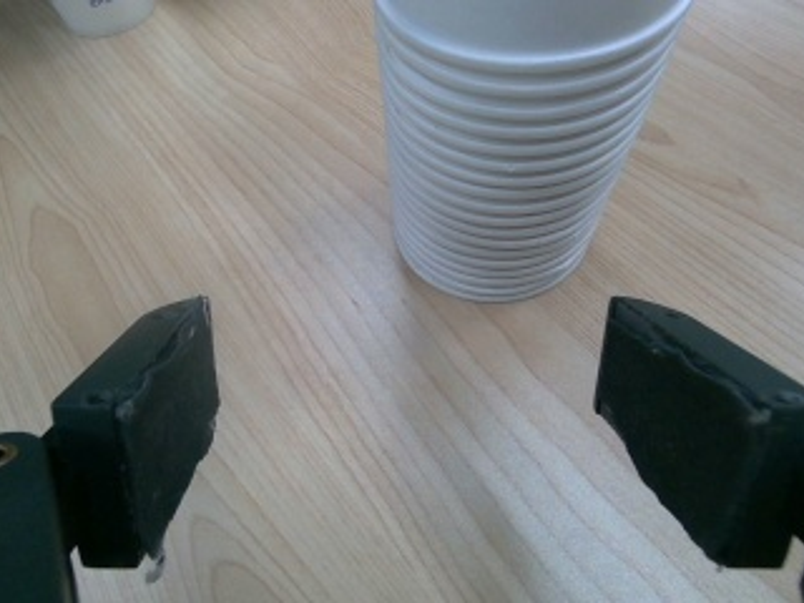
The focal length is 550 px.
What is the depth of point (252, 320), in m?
0.20
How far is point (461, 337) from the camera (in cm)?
18.4
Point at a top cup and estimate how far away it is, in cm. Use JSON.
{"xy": [543, 36], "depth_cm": 10.7}
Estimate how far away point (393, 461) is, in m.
0.17
